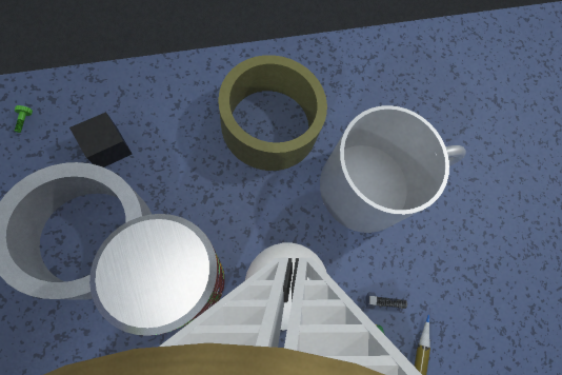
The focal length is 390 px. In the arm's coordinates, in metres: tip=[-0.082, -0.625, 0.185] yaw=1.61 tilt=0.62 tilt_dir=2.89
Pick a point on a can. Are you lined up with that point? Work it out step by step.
Can: pixel (156, 275)
Where the gripper would land if lowered vertically: (263, 287)
Gap right in the picture ≈ -0.062 m
Gap up in the picture ≈ 0.004 m
Picture right, in the arm's axes = (cos(yaw), sin(yaw)) = (cos(1.61), sin(1.61)) = (-0.039, 0.999)
Picture up, in the arm's axes = (-sin(yaw), cos(yaw)) = (-0.999, -0.039)
Move = gap right · picture right + gap up · picture up = -0.062 · (-0.039, 0.999) + 0.004 · (-0.999, -0.039) = (-0.002, -0.062) m
Target = tip + move = (-0.082, -0.625) + (-0.002, -0.062) = (-0.084, -0.687) m
Length of the move = √((-0.002)² + (-0.062)²) = 0.062 m
Lined up (within 0.02 m)? 0.062 ≥ 0.02, so no
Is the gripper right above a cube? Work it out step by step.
Cube: pixel (100, 140)
Where the gripper would land if lowered vertically: (263, 287)
Gap right in the picture ≈ -0.135 m
Gap up in the picture ≈ 0.116 m
Picture right, in the arm's axes = (cos(yaw), sin(yaw)) = (cos(1.61), sin(1.61)) = (-0.039, 0.999)
Picture up, in the arm's axes = (-sin(yaw), cos(yaw)) = (-0.999, -0.039)
Move = gap right · picture right + gap up · picture up = -0.135 · (-0.039, 0.999) + 0.116 · (-0.999, -0.039) = (-0.111, -0.139) m
Target = tip + move = (-0.082, -0.625) + (-0.111, -0.139) = (-0.193, -0.764) m
Length of the move = √((-0.111)² + (-0.139)²) = 0.178 m
Lined up (within 0.02 m)? 0.178 ≥ 0.02, so no
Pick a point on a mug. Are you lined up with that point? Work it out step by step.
Mug: pixel (385, 169)
Where the gripper would land if lowered vertically: (263, 287)
Gap right in the picture ≈ 0.119 m
Gap up in the picture ≈ 0.117 m
Picture right, in the arm's axes = (cos(yaw), sin(yaw)) = (cos(1.61), sin(1.61)) = (-0.039, 0.999)
Picture up, in the arm's axes = (-sin(yaw), cos(yaw)) = (-0.999, -0.039)
Move = gap right · picture right + gap up · picture up = 0.119 · (-0.039, 0.999) + 0.117 · (-0.999, -0.039) = (-0.122, 0.114) m
Target = tip + move = (-0.082, -0.625) + (-0.122, 0.114) = (-0.204, -0.511) m
Length of the move = √((-0.122)² + 0.114²) = 0.167 m
Lined up (within 0.02 m)? 0.167 ≥ 0.02, so no
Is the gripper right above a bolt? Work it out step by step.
Bolt: pixel (384, 301)
Where the gripper would land if lowered vertically: (263, 287)
Gap right in the picture ≈ 0.110 m
Gap up in the picture ≈ -0.010 m
Picture right, in the arm's axes = (cos(yaw), sin(yaw)) = (cos(1.61), sin(1.61)) = (-0.039, 0.999)
Picture up, in the arm's axes = (-sin(yaw), cos(yaw)) = (-0.999, -0.039)
Move = gap right · picture right + gap up · picture up = 0.110 · (-0.039, 0.999) + (-0.010) · (-0.999, -0.039) = (0.006, 0.110) m
Target = tip + move = (-0.082, -0.625) + (0.006, 0.110) = (-0.076, -0.515) m
Length of the move = √(0.006² + 0.110²) = 0.110 m
Lined up (within 0.02 m)? 0.110 ≥ 0.02, so no
